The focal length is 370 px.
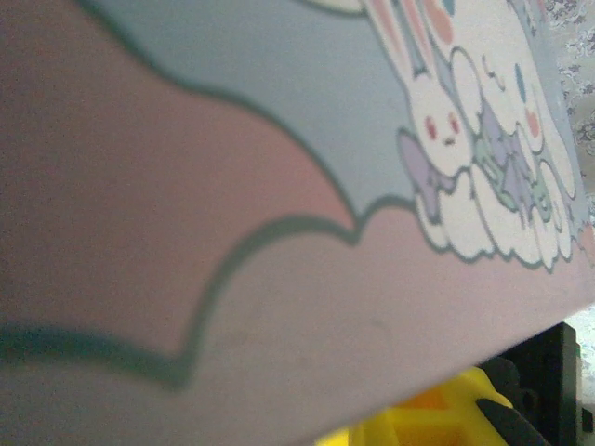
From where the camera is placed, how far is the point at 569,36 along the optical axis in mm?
485

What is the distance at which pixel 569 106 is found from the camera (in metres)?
0.501

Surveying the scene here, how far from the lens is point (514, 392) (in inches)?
4.74

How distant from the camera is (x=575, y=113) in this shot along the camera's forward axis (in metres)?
0.498
